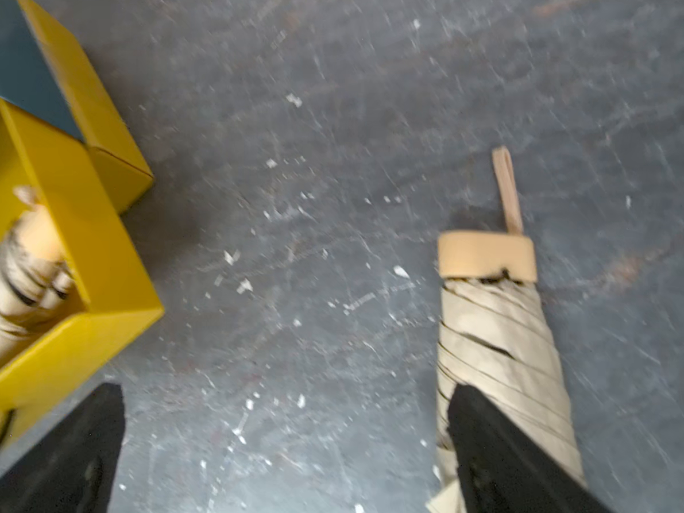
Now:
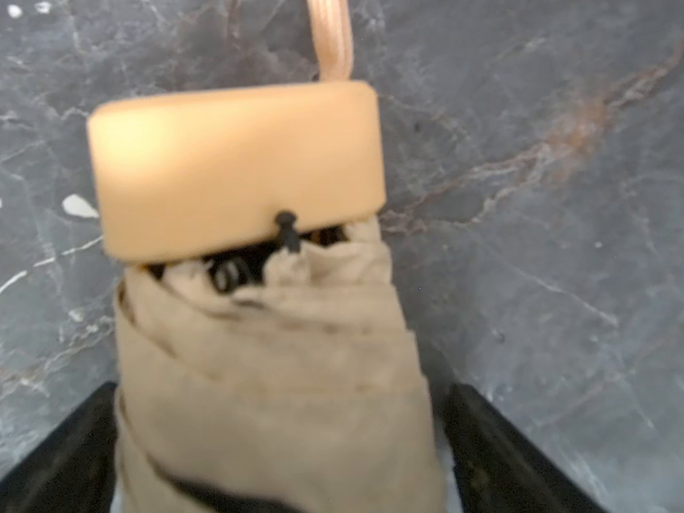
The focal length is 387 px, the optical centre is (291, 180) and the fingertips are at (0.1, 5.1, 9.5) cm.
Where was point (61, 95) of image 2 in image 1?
[400, 229]
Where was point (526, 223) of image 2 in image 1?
[605, 307]
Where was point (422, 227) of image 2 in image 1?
[554, 301]
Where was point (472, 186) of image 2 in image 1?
[576, 287]
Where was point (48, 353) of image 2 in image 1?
[378, 331]
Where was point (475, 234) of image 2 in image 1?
[580, 308]
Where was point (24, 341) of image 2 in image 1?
[368, 324]
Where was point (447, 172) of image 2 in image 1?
[564, 279]
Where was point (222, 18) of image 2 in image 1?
[467, 210]
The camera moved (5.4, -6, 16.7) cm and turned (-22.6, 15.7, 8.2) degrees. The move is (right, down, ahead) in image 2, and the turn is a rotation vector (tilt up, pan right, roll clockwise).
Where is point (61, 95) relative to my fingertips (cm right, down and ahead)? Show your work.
In image 1: (400, 229)
Lens distortion: small
Corrected for the turn = (400, 229) rotated by (22.6, -15.7, -8.2) degrees = (287, 66)
Disparity in x = 287 − 61 = 226 px
Pixels from centre = 287 − 291 = -4 px
Depth = (focal length × move right − pixels from centre × move ahead) / disparity = (387 × 5.4 − (-4) × 16.7) / 226 = (2089.8 − (-66.8)) / 226 = 2156.6 / 226 = 9.5 cm
Right of the camera = (x − centre x) × depth / focal length = (61 − 291) × 9.5 / 387 = -5.6 cm
Down from the camera = (y − centre y) × depth / focal length = (95 − 180) × 9.5 / 387 = -2.1 cm
From the fingertips = (right, down, depth) − fingertips = (-5.6, -2.1, 9.5) − (0.1, 5.1, 9.5) = (-5.7, -7.2, 0.0) cm
Between the fingers? no
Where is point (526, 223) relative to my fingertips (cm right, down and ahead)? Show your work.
In image 1: (605, 307)
Lens distortion: small, but non-square pixels can throw off triangulation
Depth ≈ 9.3 cm
Right of the camera = (x − centre x) × depth / focal length = (526 − 291) × 9.3 / 387 = 5.6 cm
Down from the camera = (y − centre y) × depth / focal length = (223 − 180) × 9.3 / 387 = 1.0 cm
From the fingertips = (right, down, depth) − fingertips = (5.6, 1.0, 9.3) − (0.1, 5.1, 9.5) = (5.5, -4.1, -0.2) cm
Between the fingers? no
